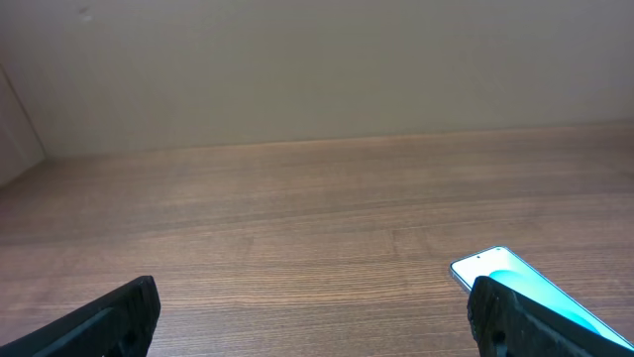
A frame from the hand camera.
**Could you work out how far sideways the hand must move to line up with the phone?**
17.5 centimeters to the right or so.

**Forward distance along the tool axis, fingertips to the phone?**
Still 17.3 centimeters.

